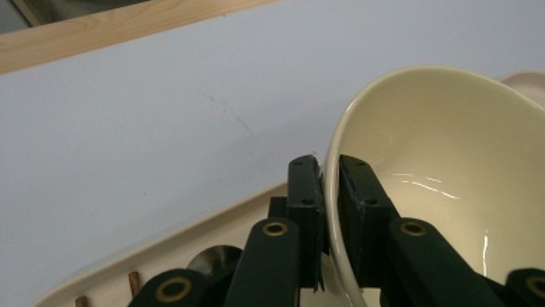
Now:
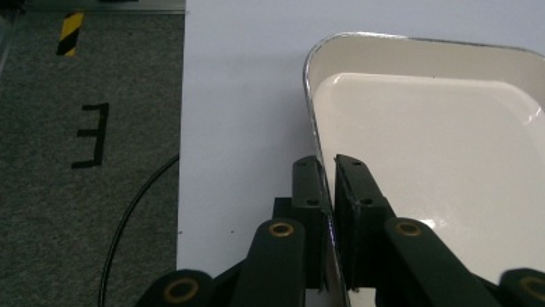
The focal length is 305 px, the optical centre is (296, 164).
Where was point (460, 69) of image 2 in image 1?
out of view
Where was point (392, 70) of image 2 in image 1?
out of view
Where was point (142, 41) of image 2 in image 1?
out of view
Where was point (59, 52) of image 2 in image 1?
out of view
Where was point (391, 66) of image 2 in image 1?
out of view
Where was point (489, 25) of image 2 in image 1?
out of view
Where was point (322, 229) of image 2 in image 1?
on the gripper
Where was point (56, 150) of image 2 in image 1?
out of view
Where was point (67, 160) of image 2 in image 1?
out of view
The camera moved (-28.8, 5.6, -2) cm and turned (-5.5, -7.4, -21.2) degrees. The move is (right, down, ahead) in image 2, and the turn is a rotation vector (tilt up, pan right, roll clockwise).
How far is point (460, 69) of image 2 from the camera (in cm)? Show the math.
Match in image 1: out of view, so can't triangulate
Depth ≈ 16.1 cm
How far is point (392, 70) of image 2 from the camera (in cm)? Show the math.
Match in image 1: out of view, so can't triangulate
Depth ≈ 15.9 cm
